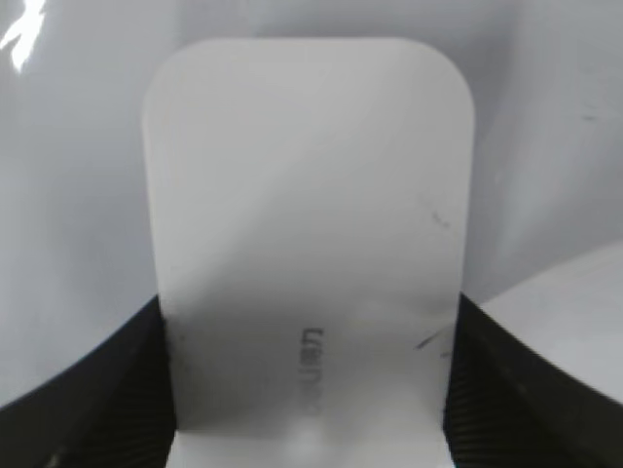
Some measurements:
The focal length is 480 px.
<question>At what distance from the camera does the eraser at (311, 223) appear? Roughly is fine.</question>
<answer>9 centimeters</answer>
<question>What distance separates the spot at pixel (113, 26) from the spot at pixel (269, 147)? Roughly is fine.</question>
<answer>5 centimeters</answer>
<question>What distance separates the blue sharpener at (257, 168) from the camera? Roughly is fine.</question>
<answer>This photo doesn't show any blue sharpener.</answer>
